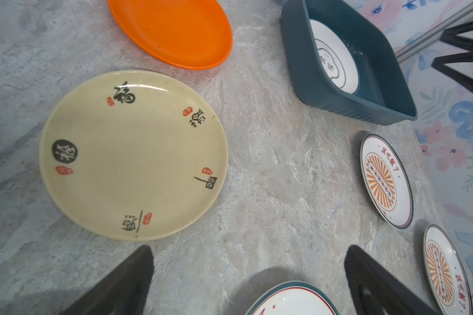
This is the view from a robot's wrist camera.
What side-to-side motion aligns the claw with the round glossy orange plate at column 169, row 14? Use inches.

Left 4.1 in.

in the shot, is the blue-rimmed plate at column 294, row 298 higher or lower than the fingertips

Lower.

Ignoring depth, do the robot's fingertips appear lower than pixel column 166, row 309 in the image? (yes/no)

No.

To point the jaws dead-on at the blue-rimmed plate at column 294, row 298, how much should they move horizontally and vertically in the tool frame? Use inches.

Right 1.9 in / down 6.1 in.

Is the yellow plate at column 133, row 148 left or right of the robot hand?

Left.

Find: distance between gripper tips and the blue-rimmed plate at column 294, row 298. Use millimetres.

Roughly 175 mm.

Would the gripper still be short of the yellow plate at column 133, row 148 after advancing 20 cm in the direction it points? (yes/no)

No.

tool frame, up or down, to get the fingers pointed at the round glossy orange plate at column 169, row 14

Up.

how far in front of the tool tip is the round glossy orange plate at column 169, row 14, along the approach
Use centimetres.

Roughly 24.9 cm.

